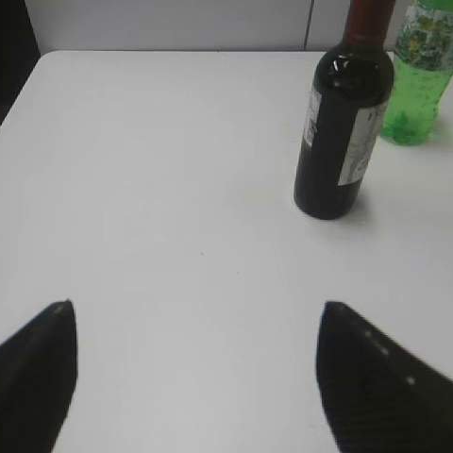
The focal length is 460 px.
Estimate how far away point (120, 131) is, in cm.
53.5
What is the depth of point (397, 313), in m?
0.364
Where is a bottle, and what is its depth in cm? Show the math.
Position in the image: (352, 84)
Opposite edges: (310, 96), (382, 116)
Apparent size = sqrt((382 - 310)^2 + (116 - 96)^2) = 75 px
True size ≈ 5.5 cm
Depth = focal length * true size / apparent size = 460 * 5.5 / 75 = 33.7 cm
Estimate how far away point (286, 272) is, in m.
0.394
